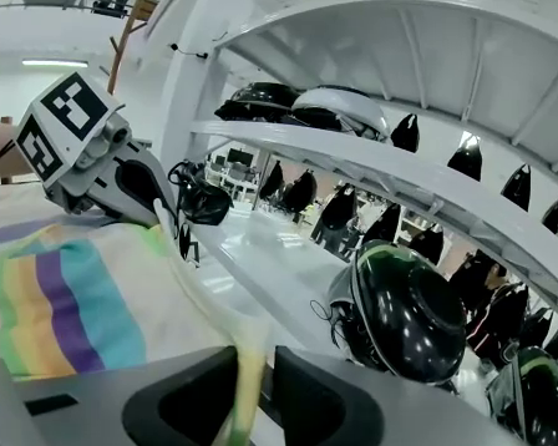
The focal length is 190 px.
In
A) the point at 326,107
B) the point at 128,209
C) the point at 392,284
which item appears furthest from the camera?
the point at 326,107

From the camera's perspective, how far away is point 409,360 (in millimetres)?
274

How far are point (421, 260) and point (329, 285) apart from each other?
1.048ft

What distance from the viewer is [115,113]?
140 mm

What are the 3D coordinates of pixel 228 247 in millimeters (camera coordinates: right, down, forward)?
(-191, 90, 693)

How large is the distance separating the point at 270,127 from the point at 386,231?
0.70m

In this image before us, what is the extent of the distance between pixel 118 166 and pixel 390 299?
526 mm

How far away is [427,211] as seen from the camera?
678mm

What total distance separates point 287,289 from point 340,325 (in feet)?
0.64

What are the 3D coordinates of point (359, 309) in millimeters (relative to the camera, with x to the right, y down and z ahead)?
(197, 201, 408)

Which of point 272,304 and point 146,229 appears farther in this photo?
point 272,304

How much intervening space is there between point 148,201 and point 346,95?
0.57 metres

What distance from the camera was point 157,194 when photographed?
203 mm

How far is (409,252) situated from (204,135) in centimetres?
98.2

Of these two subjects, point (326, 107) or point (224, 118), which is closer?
point (326, 107)

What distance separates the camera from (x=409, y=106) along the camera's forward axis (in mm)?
758

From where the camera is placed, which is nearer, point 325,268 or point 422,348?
point 422,348

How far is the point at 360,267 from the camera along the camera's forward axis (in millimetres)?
496

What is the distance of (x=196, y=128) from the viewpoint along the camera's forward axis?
78.2 cm

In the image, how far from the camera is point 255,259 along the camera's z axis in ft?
2.21

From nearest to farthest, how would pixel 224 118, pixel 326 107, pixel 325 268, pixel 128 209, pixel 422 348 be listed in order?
pixel 128 209, pixel 422 348, pixel 326 107, pixel 224 118, pixel 325 268

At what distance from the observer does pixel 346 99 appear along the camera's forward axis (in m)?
0.49

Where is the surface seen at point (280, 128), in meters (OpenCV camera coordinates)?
(0.008, -0.241, 0.470)
